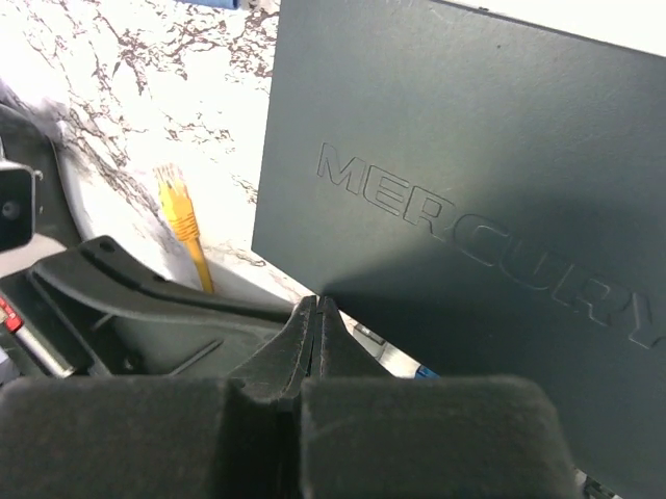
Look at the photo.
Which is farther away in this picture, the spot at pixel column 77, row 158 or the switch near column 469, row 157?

the spot at pixel column 77, row 158

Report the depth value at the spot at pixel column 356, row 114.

About 12 centimeters from the camera.

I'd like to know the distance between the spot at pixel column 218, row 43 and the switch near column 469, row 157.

Close to 13 centimeters.

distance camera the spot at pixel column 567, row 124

It's 9 centimeters away.

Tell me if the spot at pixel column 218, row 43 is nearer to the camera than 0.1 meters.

no

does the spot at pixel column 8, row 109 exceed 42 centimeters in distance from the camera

no

